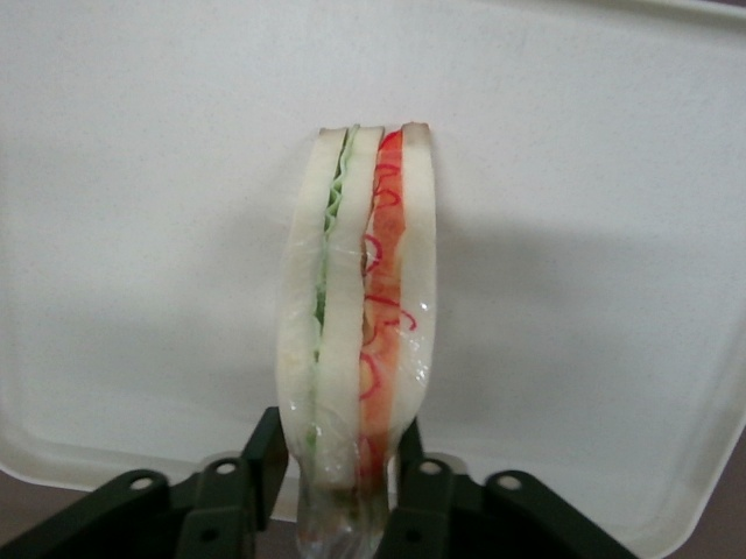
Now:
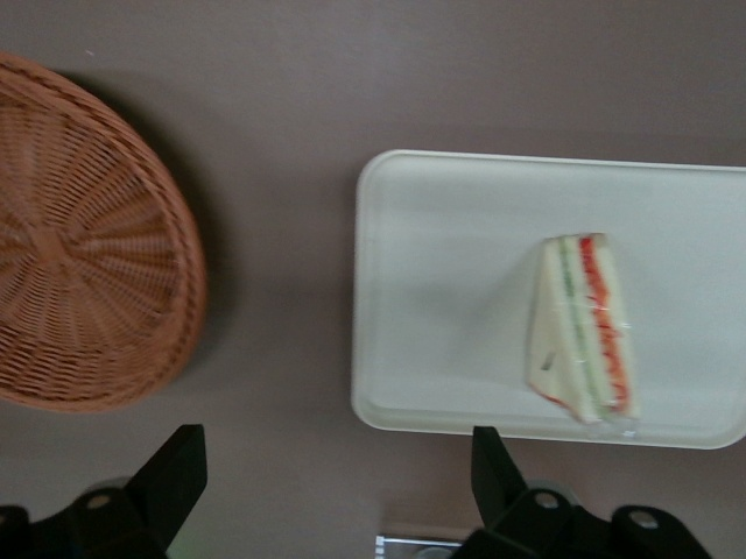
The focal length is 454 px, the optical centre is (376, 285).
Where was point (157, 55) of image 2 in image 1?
out of view
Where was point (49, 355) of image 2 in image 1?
out of view
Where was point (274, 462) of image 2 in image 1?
out of view
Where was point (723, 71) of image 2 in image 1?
out of view
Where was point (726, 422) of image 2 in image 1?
[654, 520]
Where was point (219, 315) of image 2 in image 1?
out of view
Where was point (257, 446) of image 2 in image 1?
out of view
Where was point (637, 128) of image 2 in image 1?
out of view
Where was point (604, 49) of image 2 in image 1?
out of view
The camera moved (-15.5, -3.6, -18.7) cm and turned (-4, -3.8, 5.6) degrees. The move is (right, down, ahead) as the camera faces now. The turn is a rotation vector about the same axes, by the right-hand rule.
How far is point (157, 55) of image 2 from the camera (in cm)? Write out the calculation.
In image 1: out of view, so can't triangulate
Depth by eye: about 33.6 cm
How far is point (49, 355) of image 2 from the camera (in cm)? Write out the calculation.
In image 1: out of view, so can't triangulate
Depth by eye: about 42.3 cm
